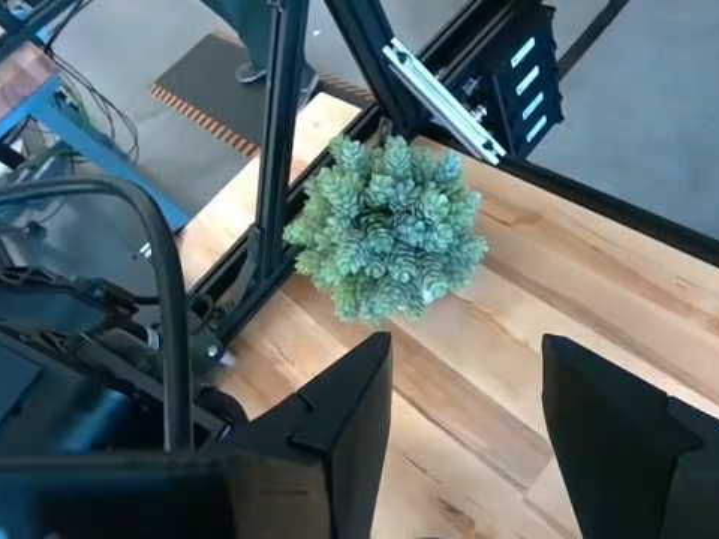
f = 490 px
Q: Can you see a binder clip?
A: nope
